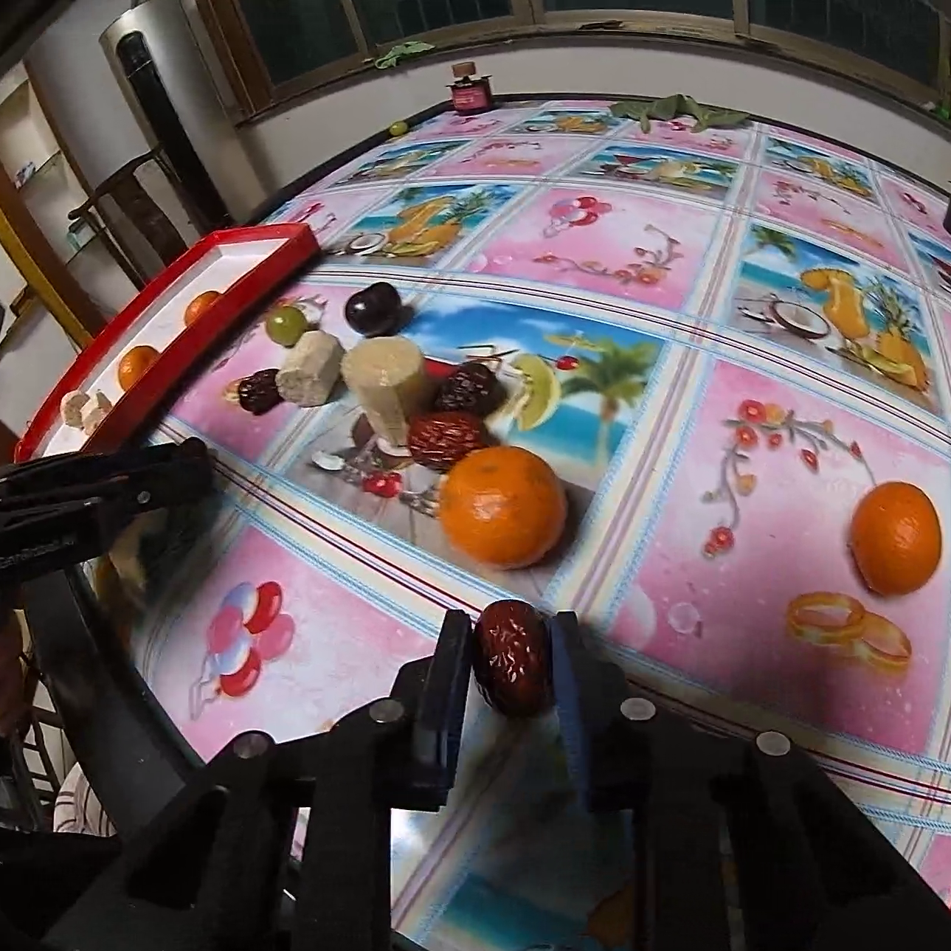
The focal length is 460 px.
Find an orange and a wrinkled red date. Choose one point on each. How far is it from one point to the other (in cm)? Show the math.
Orange: at (501, 504), depth ≈ 12.3 cm
Wrinkled red date: at (513, 661), depth ≈ 11.4 cm
Difference across the image ≈ 4.1 cm
Depth difference = 12.3 - 11.4 = 0.9 cm
Distance = √(difference across the image² + depth difference²) = √(4.1² + 0.9²) = 4.2 cm
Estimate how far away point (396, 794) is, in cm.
6.6
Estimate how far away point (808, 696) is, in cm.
10.7
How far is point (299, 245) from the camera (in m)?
0.262
